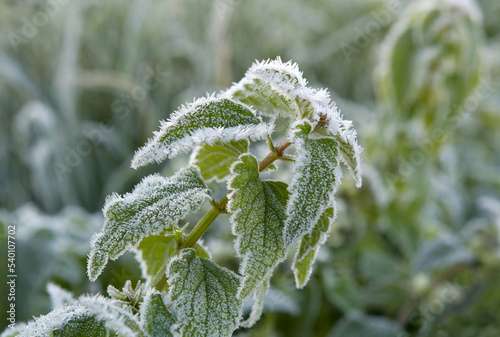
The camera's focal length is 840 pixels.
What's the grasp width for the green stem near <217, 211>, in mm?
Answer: 3 mm
